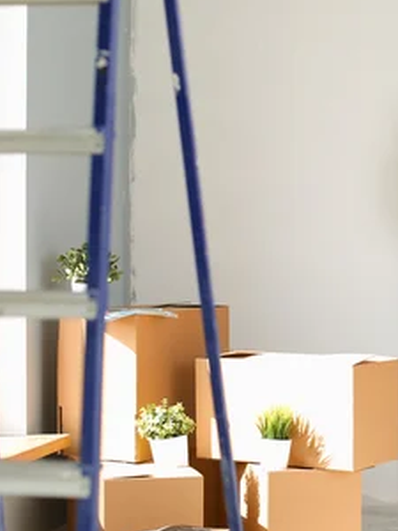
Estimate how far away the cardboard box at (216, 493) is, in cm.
373.5
